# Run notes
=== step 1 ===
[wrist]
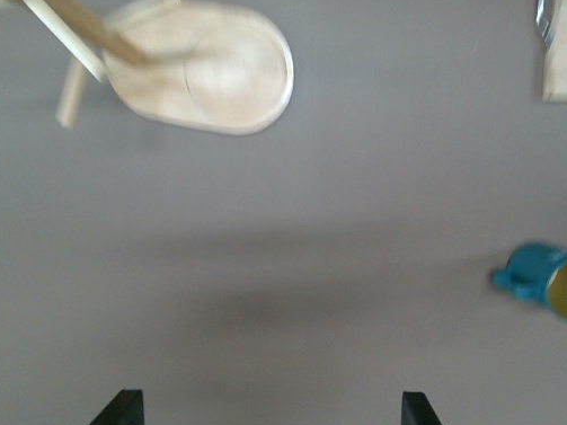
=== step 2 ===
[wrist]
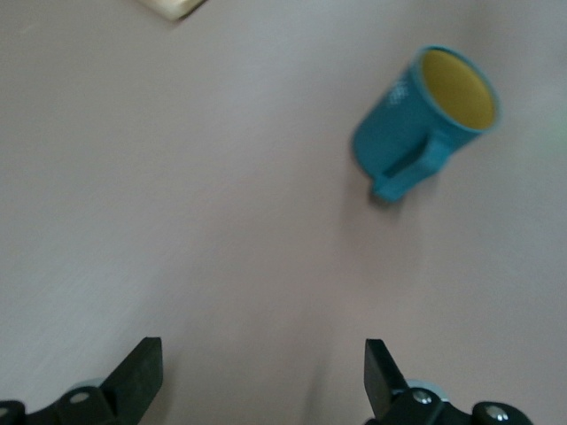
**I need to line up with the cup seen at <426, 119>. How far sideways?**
right: 10.9 centimeters

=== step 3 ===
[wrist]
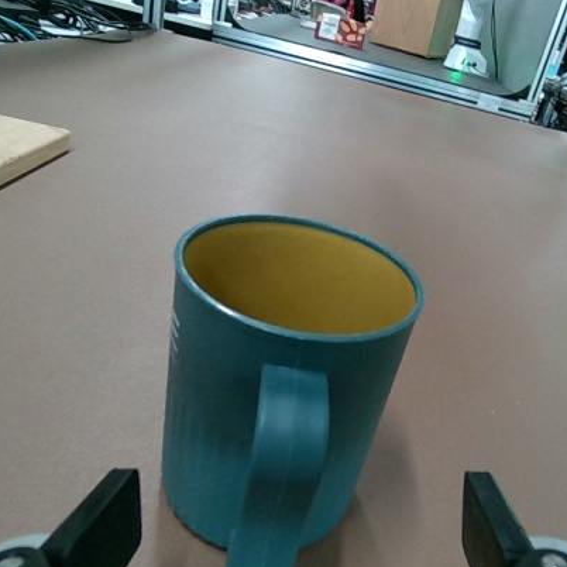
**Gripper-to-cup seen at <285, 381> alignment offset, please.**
left: 0.3 centimeters, up: 3.8 centimeters

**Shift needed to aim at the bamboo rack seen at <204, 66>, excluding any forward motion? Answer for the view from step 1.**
left: 10.4 centimeters, up: 22.8 centimeters

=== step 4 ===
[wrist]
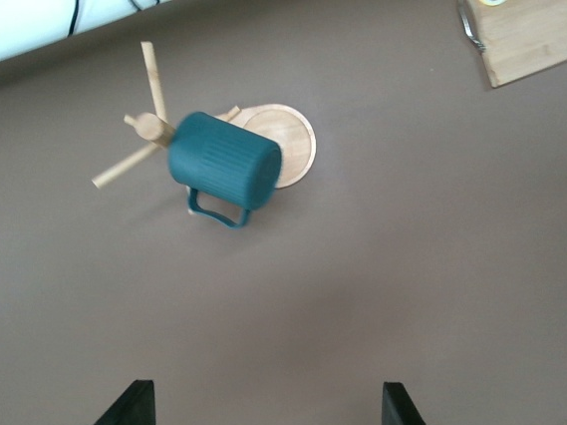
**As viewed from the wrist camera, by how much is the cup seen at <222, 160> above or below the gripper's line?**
up: 12.5 centimeters

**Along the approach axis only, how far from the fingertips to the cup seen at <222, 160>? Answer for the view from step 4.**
about 22.6 centimeters

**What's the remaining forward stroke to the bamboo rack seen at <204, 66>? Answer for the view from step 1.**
about 36.5 centimeters

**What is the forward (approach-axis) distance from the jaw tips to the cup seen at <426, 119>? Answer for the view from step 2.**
about 8.9 centimeters

